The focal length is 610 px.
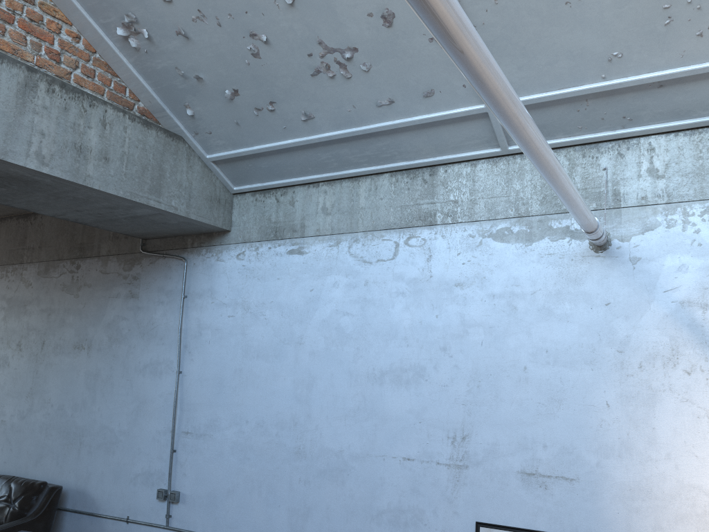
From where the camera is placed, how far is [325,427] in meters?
4.83

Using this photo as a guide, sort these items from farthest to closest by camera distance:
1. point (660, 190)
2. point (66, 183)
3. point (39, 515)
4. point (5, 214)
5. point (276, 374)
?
point (5, 214) → point (39, 515) → point (276, 374) → point (66, 183) → point (660, 190)

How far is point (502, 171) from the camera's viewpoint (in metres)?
4.46

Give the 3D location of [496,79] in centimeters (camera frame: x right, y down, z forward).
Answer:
(42, -55, 181)

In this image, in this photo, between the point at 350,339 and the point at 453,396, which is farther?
the point at 350,339

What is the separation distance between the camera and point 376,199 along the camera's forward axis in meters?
4.94

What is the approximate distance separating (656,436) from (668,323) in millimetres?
691

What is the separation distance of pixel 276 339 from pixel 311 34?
97.1 inches

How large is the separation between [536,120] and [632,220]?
2.99 ft

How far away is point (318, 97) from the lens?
175 inches

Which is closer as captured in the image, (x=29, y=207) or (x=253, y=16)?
(x=253, y=16)

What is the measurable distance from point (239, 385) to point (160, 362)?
3.23 feet

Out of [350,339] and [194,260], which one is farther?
[194,260]

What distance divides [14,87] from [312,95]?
1925 millimetres

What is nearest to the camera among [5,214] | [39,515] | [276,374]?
[276,374]

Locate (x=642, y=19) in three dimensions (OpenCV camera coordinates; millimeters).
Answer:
(1592, -1362, 3398)

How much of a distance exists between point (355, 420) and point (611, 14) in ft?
10.6

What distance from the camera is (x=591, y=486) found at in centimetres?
386

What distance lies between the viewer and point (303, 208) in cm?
527

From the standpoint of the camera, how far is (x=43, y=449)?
640 cm

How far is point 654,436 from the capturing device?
3.74m

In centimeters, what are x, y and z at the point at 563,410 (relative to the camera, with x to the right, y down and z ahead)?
(136, 94, 401)

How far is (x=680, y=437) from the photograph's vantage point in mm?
3672
